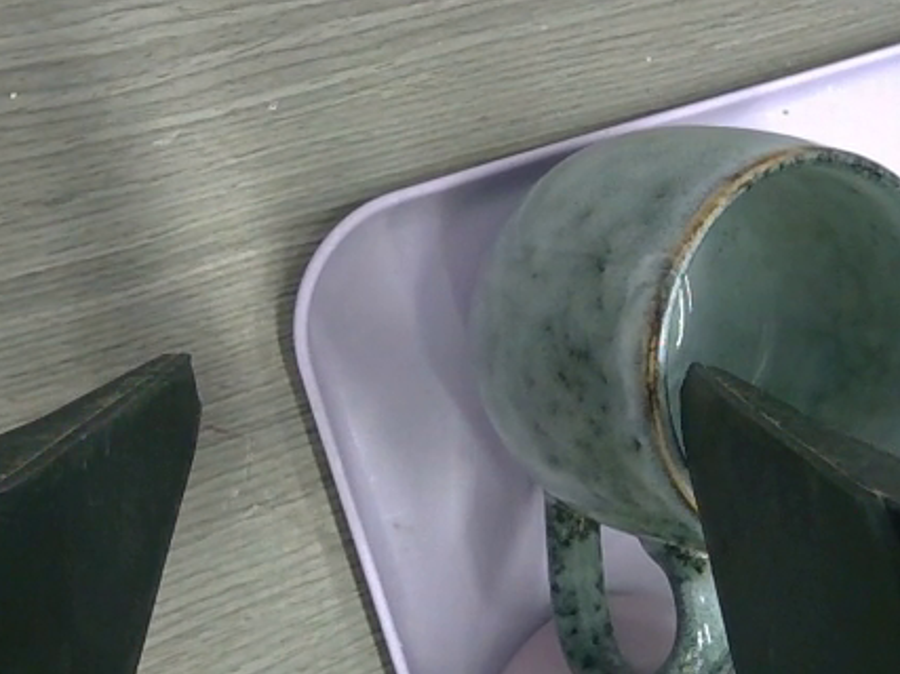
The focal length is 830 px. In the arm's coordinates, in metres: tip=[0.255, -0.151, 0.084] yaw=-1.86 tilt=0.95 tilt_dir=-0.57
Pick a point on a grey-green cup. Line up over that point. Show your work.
Grey-green cup: at (774, 258)
Going straight down, the gripper lands at: (344, 350)
Error right in the picture ~ 0.098 m
Error up in the picture ~ 0.025 m
Picture right, in the arm's axes = (cos(yaw), sin(yaw)) = (cos(-1.86), sin(-1.86)) = (-0.285, -0.958)
Picture up, in the arm's axes = (-sin(yaw), cos(yaw)) = (0.958, -0.285)
Move = error right * picture right + error up * picture up = 0.098 * (-0.285, -0.958) + 0.025 * (0.958, -0.285) = (-0.004, -0.101) m
New position = tip + move = (0.255, -0.151) + (-0.004, -0.101) = (0.251, -0.252) m
Length of the move = sqrt((-0.004)**2 + (-0.101)**2) = 0.101 m
Lined up before moving (within 0.02 m)? 0.101 >= 0.02, so no
